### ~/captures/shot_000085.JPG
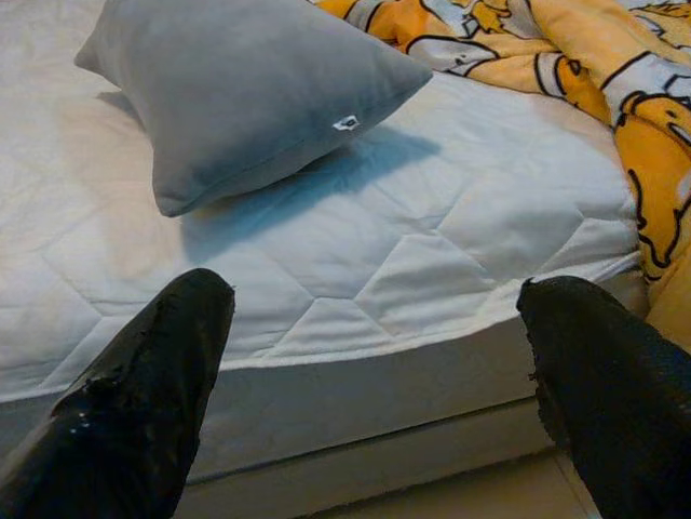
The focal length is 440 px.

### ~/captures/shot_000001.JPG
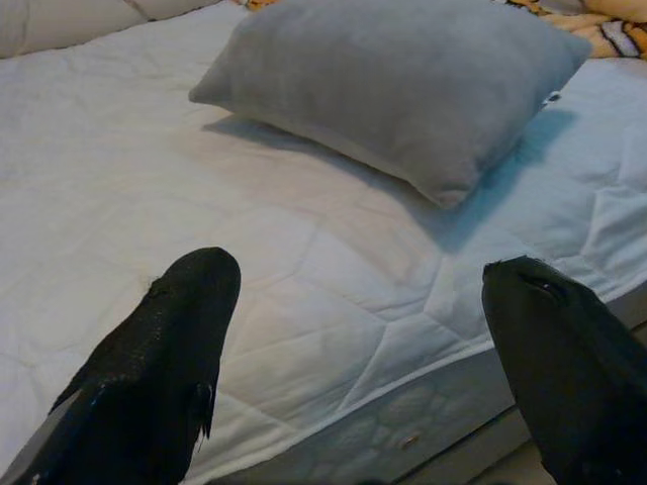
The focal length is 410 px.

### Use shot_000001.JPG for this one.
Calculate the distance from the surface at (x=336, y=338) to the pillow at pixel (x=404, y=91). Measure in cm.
22.1

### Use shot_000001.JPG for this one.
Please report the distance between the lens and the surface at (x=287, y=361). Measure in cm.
33.3

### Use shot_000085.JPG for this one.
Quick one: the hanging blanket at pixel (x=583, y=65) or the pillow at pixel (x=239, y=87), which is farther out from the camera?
hanging blanket

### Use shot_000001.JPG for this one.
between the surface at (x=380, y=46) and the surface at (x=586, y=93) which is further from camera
surface at (x=586, y=93)

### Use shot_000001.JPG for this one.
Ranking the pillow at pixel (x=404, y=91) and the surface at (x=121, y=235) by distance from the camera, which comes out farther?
surface at (x=121, y=235)

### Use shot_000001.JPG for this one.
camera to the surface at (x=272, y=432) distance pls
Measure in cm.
33.1

